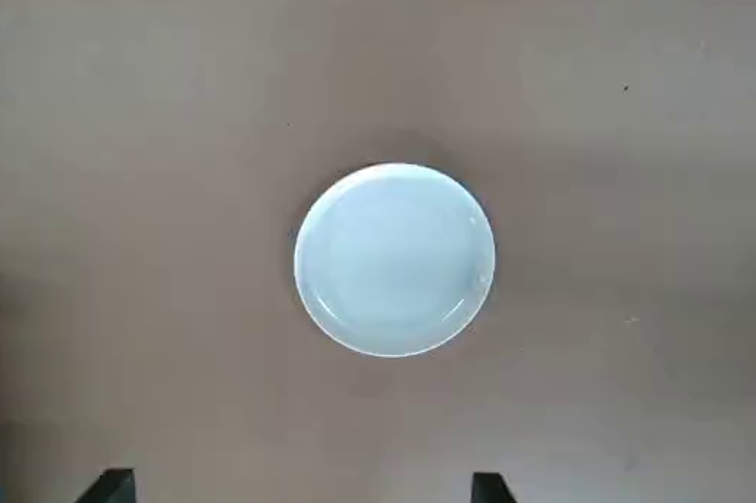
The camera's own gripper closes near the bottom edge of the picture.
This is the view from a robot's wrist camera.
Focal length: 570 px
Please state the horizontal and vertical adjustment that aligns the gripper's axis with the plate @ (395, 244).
right 56 mm; up 50 mm
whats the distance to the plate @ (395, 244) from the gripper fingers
399 mm
